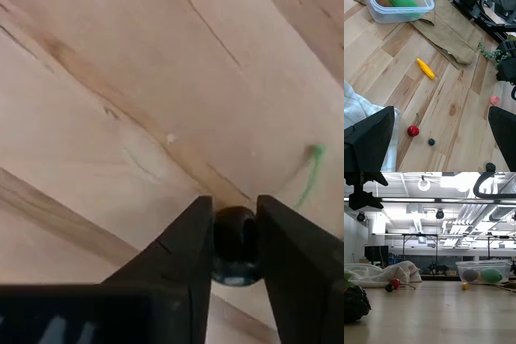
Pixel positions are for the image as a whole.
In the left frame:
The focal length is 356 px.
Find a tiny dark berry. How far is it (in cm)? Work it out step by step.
Location: (232, 247)
Opposite edges: (237, 206), (237, 286)
Size in the image = 286 - 206 = 80 px
Physical size ≈ 2.5 cm
Depth = focal length * physical size / size in the image = 356 * 2.5 / 80 = 11.1 cm
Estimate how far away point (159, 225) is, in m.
0.128
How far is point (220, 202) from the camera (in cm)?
12.3
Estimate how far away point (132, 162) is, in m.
0.113
